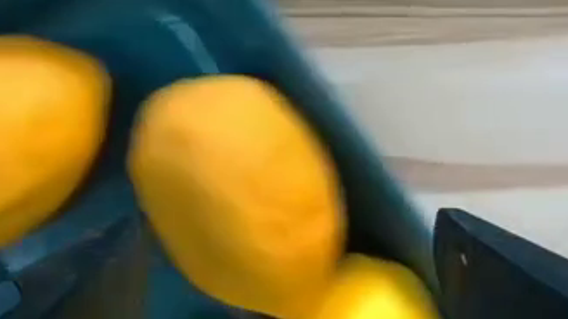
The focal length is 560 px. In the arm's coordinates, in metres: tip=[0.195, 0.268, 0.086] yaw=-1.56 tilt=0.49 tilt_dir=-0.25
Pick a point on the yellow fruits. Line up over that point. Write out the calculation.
Yellow fruits: at (236, 198)
Going straight down, the gripper lands at: (265, 230)
Gap right in the picture ≈ -0.008 m
Gap up in the picture ≈ 0.009 m
Picture right, in the arm's axes = (cos(yaw), sin(yaw)) = (cos(-1.56), sin(-1.56)) = (0.011, -1.000)
Picture up, in the arm's axes = (-sin(yaw), cos(yaw)) = (1.000, 0.011)
Move = gap right × picture right + gap up × picture up = -0.008 × (0.011, -1.000) + 0.009 × (1.000, 0.011) = (0.009, 0.008) m
New position = tip + move = (0.195, 0.268) + (0.009, 0.008) = (0.204, 0.276) m
Length of the move = √(0.009² + 0.008²) = 0.012 m
Lined up before moving (within 0.02 m)? 0.012 < 0.02, so yes
